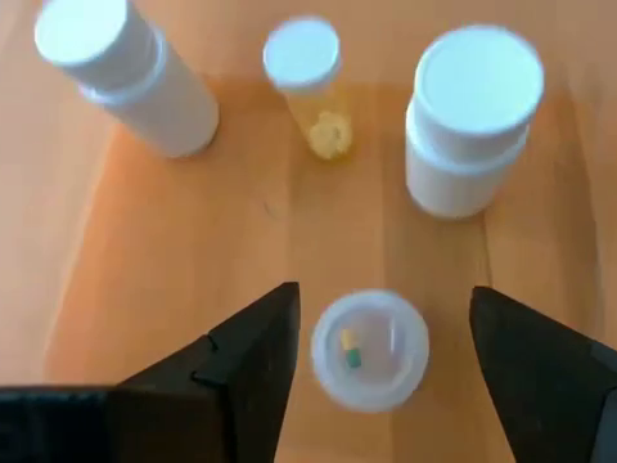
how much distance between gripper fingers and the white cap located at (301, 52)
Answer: I estimate 3.6 in.
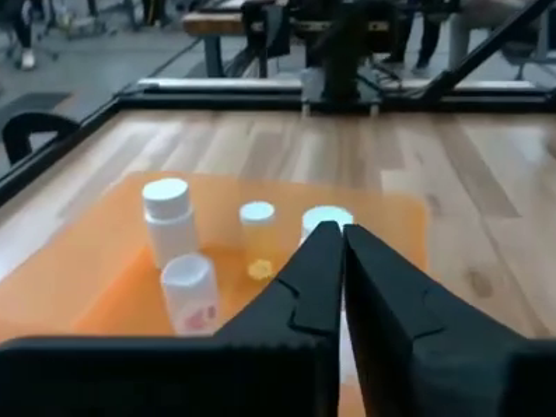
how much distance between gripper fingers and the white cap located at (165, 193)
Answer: I estimate 11.1 in.
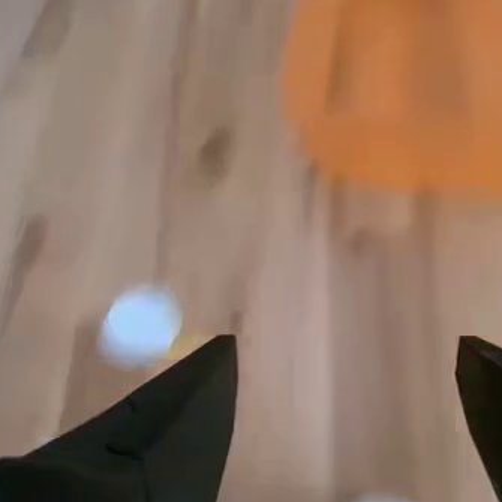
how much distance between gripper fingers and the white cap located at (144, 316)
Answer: I estimate 6.6 in.
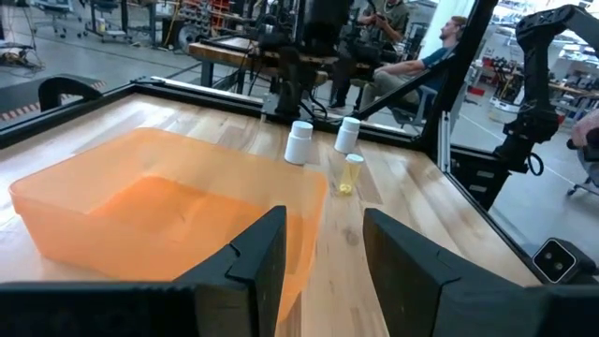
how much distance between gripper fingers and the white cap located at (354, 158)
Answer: I estimate 15.3 in.
